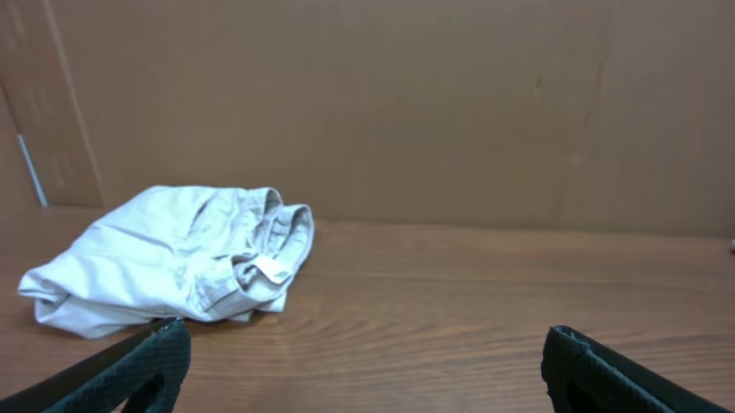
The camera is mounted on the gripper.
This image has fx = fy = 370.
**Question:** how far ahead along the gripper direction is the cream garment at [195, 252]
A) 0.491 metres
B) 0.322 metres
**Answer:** B

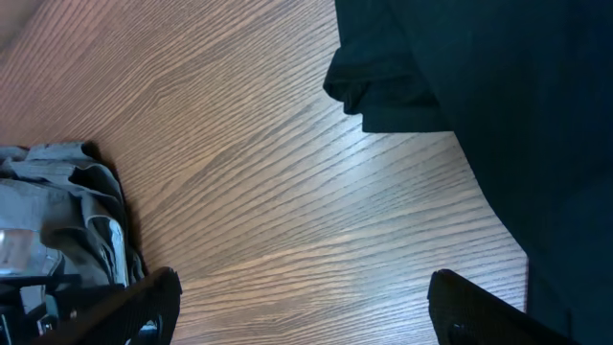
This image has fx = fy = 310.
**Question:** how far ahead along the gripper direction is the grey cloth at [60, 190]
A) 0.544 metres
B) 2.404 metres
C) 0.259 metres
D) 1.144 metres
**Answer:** C

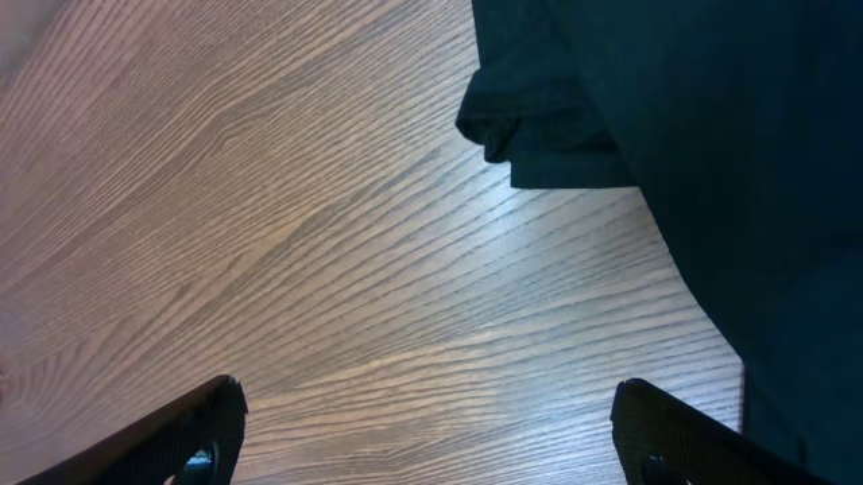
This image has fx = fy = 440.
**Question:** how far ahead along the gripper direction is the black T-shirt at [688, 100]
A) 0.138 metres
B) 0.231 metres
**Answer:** A

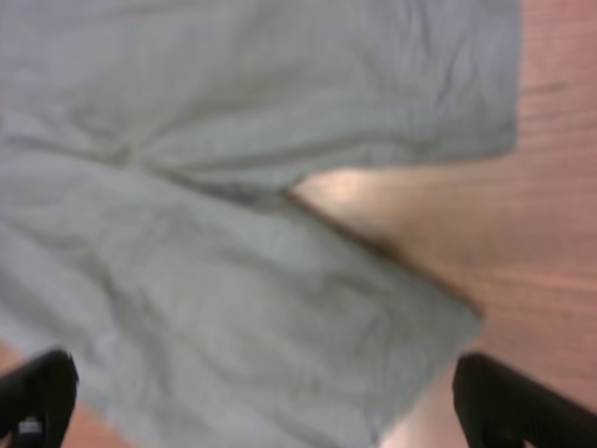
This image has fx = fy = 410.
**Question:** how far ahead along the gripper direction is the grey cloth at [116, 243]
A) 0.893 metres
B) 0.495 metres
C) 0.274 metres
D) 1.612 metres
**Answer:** C

